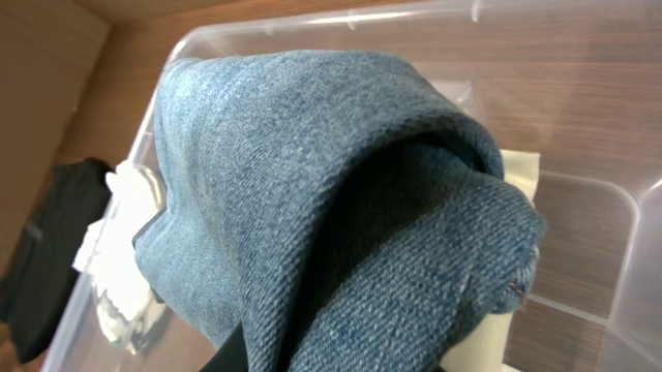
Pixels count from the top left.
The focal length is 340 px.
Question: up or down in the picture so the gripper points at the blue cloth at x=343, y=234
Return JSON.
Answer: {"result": "up"}

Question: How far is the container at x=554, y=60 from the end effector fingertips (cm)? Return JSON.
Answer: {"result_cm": 23.1}

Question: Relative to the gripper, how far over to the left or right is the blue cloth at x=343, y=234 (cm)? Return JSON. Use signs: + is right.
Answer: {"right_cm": 0.3}

